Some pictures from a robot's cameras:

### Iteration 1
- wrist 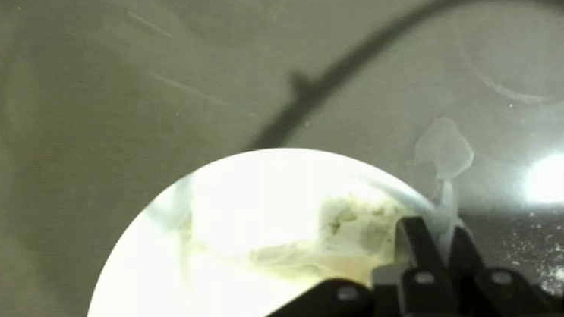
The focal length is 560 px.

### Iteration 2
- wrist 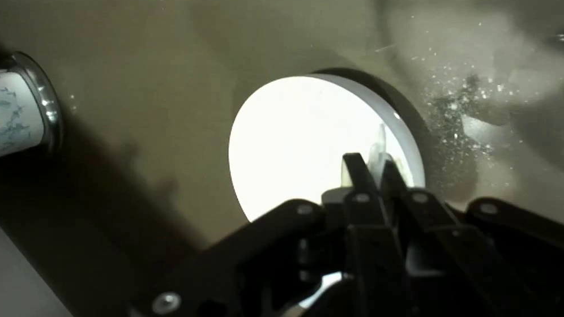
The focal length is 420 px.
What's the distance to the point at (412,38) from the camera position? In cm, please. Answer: 30.2 cm
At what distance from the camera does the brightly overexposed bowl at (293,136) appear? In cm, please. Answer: 33.3 cm
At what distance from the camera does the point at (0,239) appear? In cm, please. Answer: 65.0 cm
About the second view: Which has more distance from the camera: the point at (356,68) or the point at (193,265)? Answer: the point at (356,68)
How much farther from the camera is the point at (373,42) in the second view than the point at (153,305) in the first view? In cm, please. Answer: 10.1 cm
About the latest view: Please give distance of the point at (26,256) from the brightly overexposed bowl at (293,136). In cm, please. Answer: 52.4 cm
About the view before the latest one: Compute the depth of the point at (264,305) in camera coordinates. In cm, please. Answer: 21.5 cm
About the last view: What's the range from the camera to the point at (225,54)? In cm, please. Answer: 41.5 cm
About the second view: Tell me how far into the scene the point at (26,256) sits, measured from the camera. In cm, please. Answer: 64.1 cm
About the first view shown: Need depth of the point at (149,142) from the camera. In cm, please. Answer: 29.8 cm
